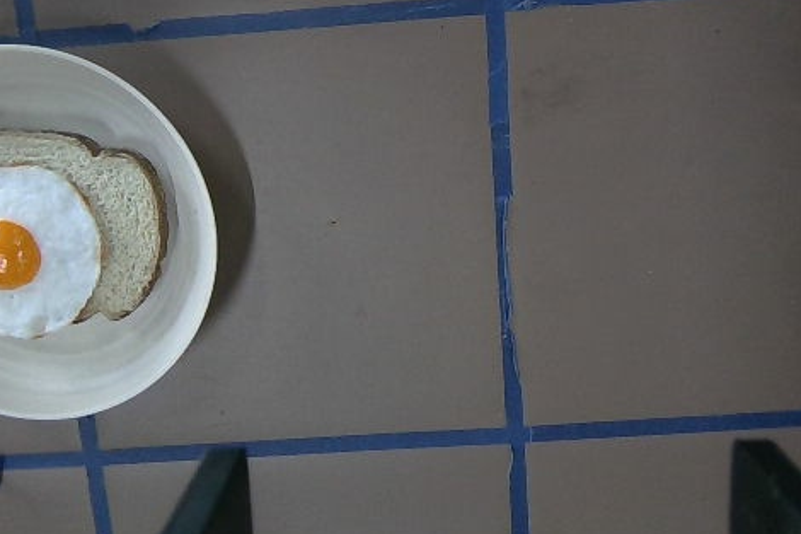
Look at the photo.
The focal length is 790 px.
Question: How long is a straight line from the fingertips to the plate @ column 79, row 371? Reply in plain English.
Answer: From the end effector fingertips to the plate @ column 79, row 371 it is 34.7 centimeters.

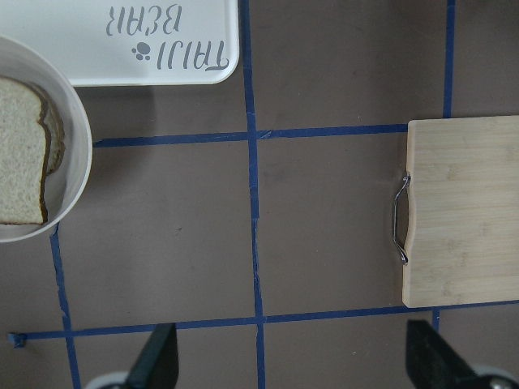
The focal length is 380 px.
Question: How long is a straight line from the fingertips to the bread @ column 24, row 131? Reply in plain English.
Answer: From the end effector fingertips to the bread @ column 24, row 131 it is 30.9 centimeters.

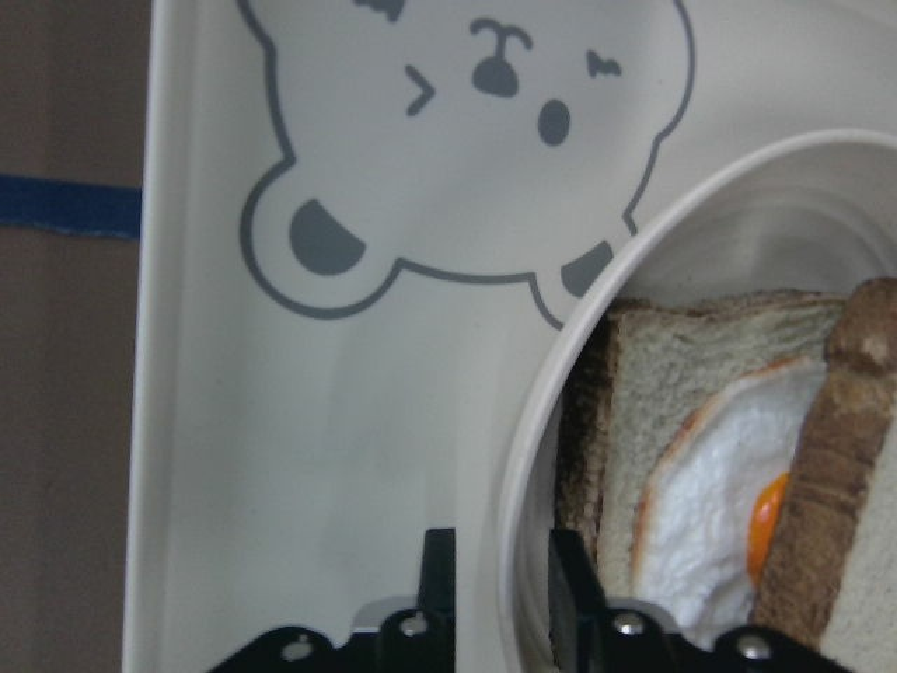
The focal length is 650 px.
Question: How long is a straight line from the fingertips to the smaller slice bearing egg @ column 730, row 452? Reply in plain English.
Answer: From the end effector fingertips to the smaller slice bearing egg @ column 730, row 452 it is 6.6 centimeters.

